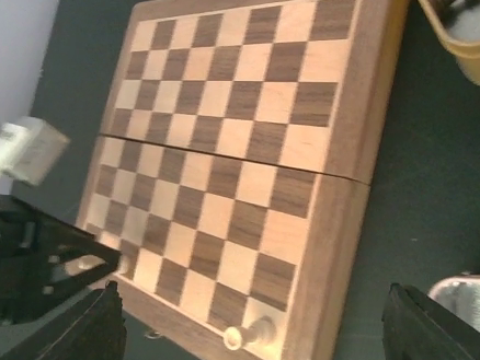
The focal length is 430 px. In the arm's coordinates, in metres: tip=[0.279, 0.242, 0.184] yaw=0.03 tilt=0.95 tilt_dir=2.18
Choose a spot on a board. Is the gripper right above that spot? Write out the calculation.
Board: pixel (231, 165)
Going straight down, the gripper lands at: (453, 297)
Gap right in the image ≈ -0.133 m
Gap up in the image ≈ 0.092 m
Image right, in the arm's axes = (cos(yaw), sin(yaw)) = (cos(0.03), sin(0.03)) = (1.000, 0.030)
Image up, in the arm's axes = (-sin(yaw), cos(yaw)) = (-0.030, 1.000)
Move = gap right × image right + gap up × image up = -0.133 × (1.000, 0.030) + 0.092 × (-0.030, 1.000) = (-0.136, 0.088) m
Goal = tip + move = (0.279, 0.242) + (-0.136, 0.088) = (0.143, 0.330) m
Distance to move = √((-0.136)² + 0.088²) = 0.162 m
Lined up (within 0.02 m)? 0.162 ≥ 0.02, so no
